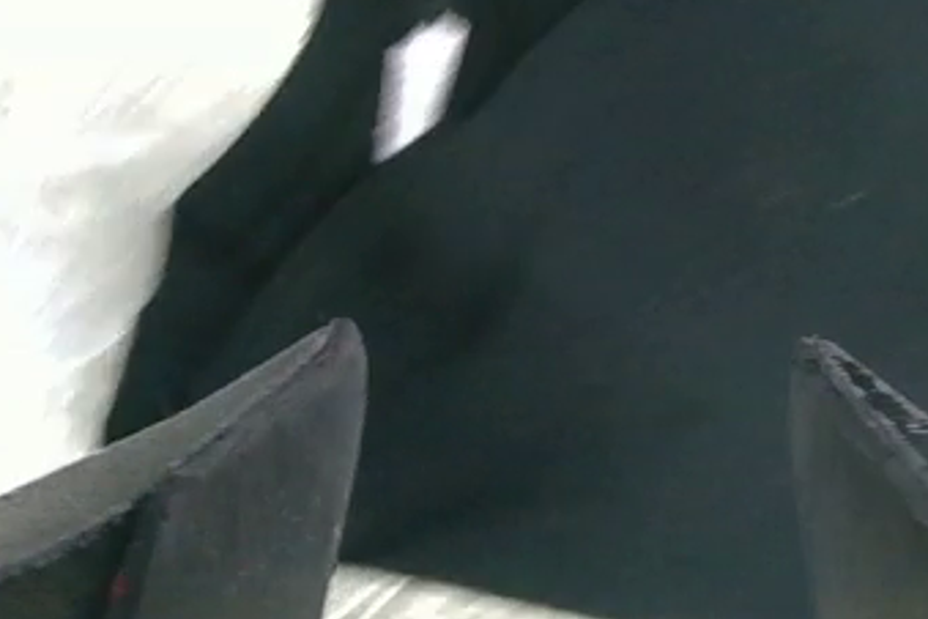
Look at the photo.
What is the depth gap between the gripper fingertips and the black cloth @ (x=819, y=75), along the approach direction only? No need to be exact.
About 16 cm.
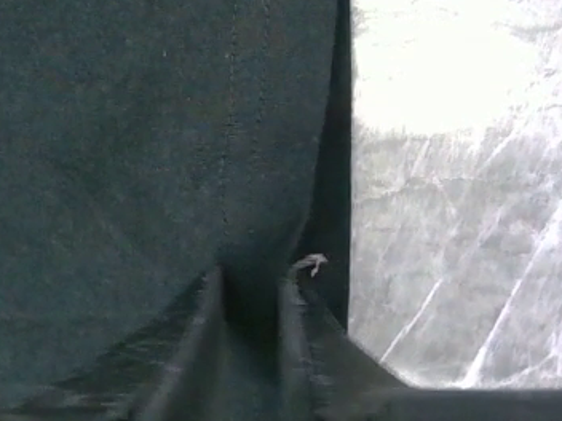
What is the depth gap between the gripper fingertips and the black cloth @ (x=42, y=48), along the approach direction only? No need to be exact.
About 4 cm.
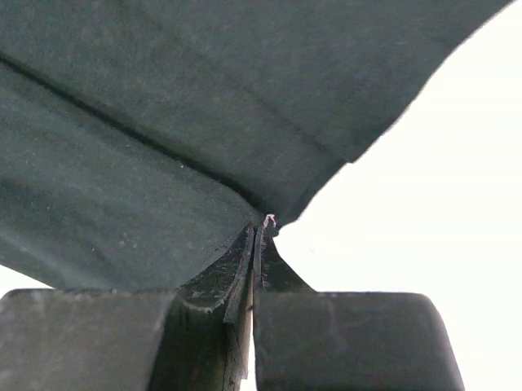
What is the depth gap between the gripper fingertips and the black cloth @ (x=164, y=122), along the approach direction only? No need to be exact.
About 4 cm.
